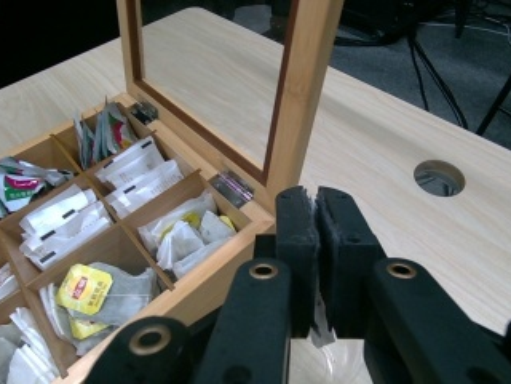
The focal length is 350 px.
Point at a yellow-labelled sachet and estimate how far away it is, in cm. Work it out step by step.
Location: (87, 284)
Endpoints: (64, 280), (105, 299)
Size in pixels = sqrt((105 - 64)**2 + (299 - 280)**2) = 45 px
Real size ~ 3.2 cm
Depth = focal length * real size / size in pixels = 350 * 3.2 / 45 = 24.9 cm
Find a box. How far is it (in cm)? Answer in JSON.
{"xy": [209, 156], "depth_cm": 27.9}
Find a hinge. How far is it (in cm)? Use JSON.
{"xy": [227, 183], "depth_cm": 26.8}
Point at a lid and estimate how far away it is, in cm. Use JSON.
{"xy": [221, 80], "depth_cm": 48.4}
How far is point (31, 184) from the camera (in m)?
0.287
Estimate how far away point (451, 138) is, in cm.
38.9
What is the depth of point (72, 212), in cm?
27.4
